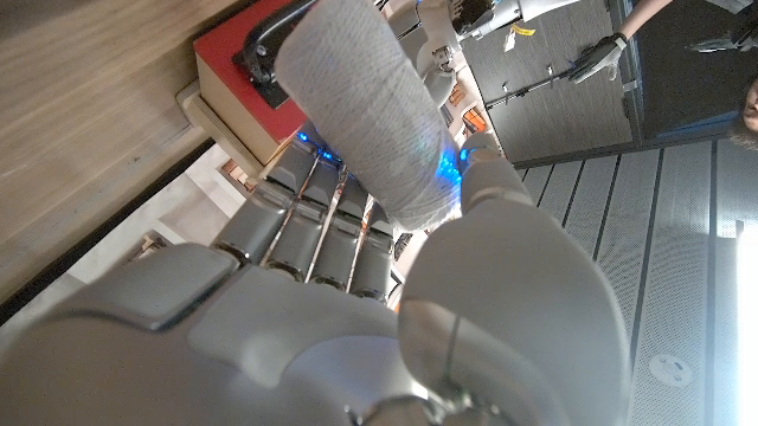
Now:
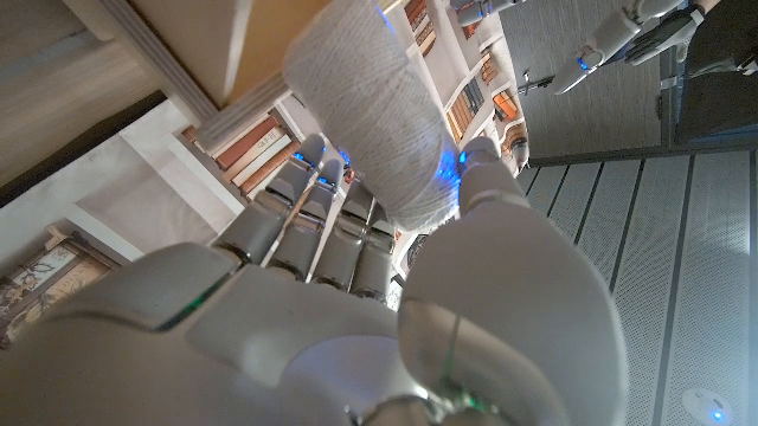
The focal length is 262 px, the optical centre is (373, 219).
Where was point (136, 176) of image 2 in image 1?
[195, 199]
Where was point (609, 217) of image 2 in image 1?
[589, 210]
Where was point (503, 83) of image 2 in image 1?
[471, 102]
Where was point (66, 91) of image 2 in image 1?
[169, 153]
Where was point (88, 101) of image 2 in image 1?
[174, 155]
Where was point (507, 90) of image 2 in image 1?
[475, 108]
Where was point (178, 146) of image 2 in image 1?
[220, 177]
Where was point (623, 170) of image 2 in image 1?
[602, 166]
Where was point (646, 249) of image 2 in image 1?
[621, 236]
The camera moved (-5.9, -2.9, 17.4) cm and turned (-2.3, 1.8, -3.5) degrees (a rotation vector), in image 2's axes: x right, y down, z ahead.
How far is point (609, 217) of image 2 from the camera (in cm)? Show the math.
Same point in image 1: (589, 210)
Lens distortion: small
With the camera's turn undone = (589, 210) rotated by (2.3, -1.8, 3.5) degrees = (576, 212)
Parallax in x = 576 - 609 = -33 px
Pixels from centre = 576 - 373 = 203 px
Depth = (focal length * move right - pixels from centre * move ahead) / parallax = (262 * (-5.9) - 203 * 17.4) / (-33) = (-1545.8 - 3532.2) / (-33) = -5078 / (-33) = 153.9 cm
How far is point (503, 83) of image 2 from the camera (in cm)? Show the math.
Same point in image 1: (471, 102)
Lens distortion: small, but non-square pixels can throw off triangulation
Estimated depth: about 96.8 cm
